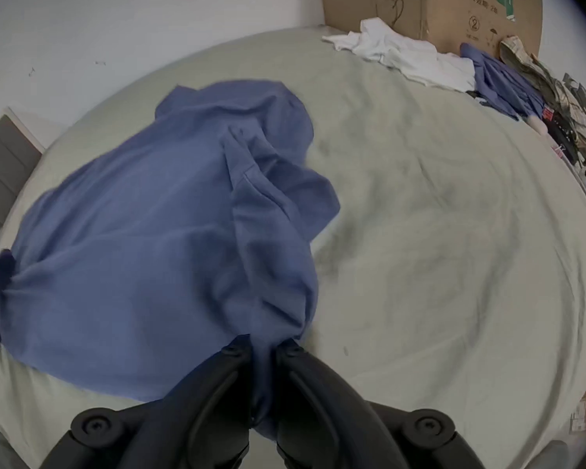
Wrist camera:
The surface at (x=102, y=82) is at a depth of 57.3 centimeters.
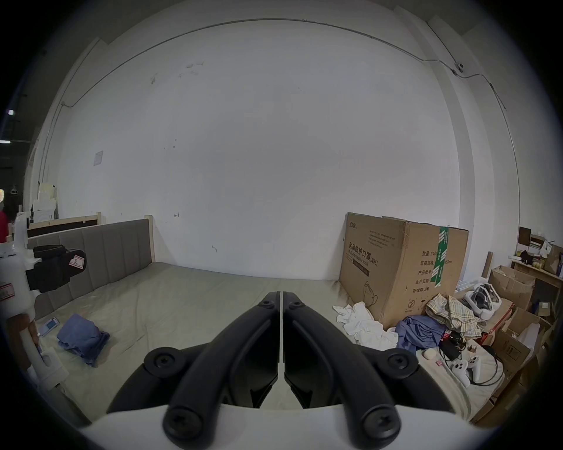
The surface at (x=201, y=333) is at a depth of 51.0 centimeters.
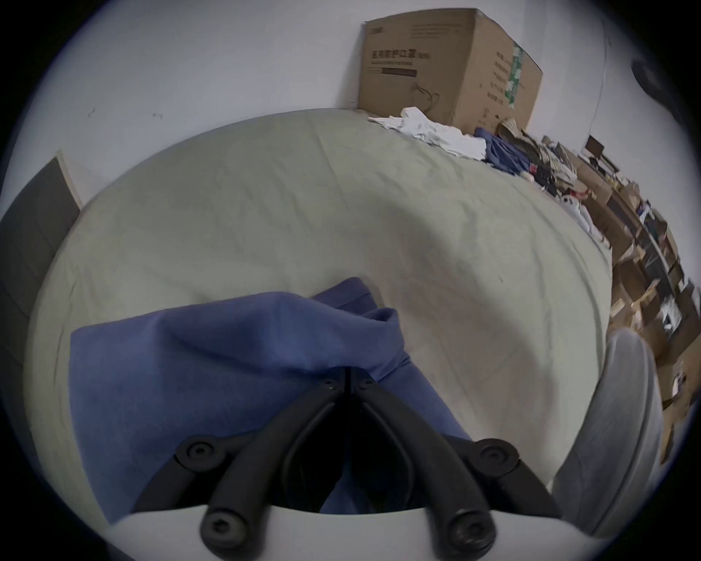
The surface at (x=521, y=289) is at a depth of 17.3 centimeters.
